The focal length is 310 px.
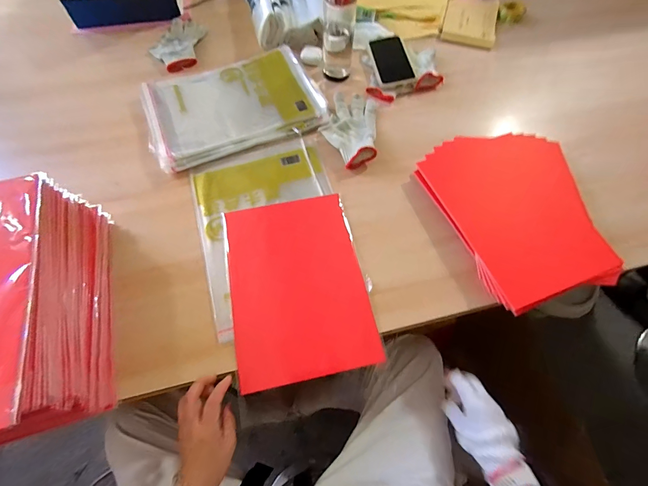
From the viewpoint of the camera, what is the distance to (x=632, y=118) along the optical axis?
0.691m

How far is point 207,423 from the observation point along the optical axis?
0.394 metres

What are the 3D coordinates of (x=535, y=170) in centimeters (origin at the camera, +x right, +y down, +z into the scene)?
(38.9, -13.3, 57.6)

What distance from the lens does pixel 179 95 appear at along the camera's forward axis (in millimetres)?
666

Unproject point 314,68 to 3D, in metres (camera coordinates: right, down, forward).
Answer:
(-0.023, -0.409, 0.733)

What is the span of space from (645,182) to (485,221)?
1.164ft

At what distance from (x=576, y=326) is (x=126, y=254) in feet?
4.789

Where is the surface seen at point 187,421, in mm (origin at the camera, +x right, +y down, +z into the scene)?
(-174, 227, 397)

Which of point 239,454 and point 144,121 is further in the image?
point 239,454

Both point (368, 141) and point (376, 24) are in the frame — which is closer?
point (368, 141)

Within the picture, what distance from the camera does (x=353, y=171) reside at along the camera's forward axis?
606 millimetres

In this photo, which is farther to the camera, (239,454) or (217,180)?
(239,454)

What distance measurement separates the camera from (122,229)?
1.763 feet

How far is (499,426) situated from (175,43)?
3.268 ft

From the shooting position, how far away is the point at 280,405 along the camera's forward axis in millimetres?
874

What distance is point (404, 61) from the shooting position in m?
0.713

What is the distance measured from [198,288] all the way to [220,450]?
0.739ft

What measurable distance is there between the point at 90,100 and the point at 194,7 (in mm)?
398

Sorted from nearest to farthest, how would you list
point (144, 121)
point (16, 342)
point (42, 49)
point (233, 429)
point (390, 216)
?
point (16, 342)
point (233, 429)
point (390, 216)
point (144, 121)
point (42, 49)

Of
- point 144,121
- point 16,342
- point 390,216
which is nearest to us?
point 16,342

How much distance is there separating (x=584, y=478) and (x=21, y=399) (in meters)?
1.054

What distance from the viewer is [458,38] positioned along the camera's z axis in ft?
2.589

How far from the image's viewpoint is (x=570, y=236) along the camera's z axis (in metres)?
0.526
